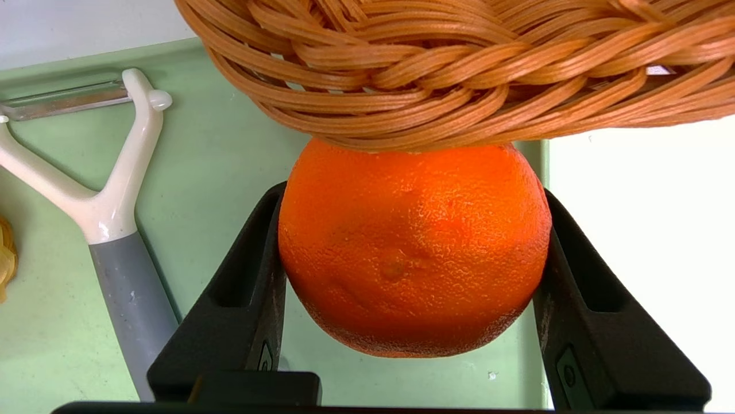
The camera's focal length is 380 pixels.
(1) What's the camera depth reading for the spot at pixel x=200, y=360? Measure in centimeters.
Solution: around 7.3 cm
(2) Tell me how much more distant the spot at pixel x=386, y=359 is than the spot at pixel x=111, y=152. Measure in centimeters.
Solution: around 3.0 cm
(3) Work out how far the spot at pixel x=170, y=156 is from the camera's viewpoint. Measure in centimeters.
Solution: around 15.4 cm
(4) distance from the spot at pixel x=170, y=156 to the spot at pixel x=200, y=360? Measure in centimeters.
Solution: around 10.9 cm
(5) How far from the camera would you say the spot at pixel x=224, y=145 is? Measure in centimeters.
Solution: around 15.3 cm
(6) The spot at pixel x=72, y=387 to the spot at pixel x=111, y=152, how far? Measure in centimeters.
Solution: around 12.8 cm
